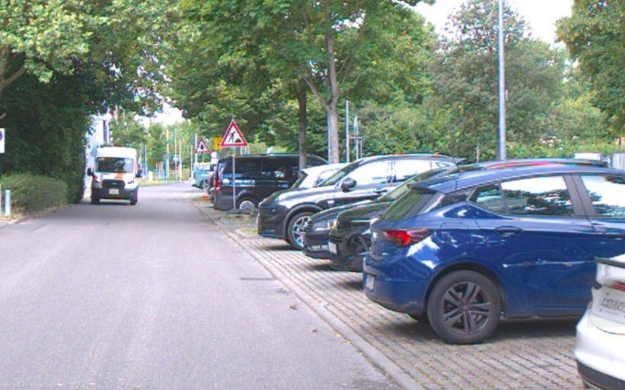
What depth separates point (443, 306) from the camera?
1130cm

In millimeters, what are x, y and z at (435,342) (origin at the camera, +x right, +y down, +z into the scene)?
(1071, 1239, 11516)

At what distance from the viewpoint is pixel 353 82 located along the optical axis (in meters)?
34.5

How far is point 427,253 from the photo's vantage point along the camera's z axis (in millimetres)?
11315

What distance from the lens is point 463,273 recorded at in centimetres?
1127

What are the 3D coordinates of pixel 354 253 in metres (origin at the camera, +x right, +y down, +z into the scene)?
(0.53, 0.71, 16.47)

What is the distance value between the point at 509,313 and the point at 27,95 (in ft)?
127

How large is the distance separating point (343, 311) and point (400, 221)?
2.66 m

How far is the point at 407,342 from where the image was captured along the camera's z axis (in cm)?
1155

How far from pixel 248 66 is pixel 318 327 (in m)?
22.1

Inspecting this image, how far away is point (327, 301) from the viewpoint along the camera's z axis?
15254 mm

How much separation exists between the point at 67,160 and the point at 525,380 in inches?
1674

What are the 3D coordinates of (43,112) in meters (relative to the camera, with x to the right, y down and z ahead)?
(-10.33, -2.99, 48.47)

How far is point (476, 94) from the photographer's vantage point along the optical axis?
51491 millimetres

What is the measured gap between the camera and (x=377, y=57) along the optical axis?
117 feet

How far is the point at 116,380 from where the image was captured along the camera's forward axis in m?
9.42
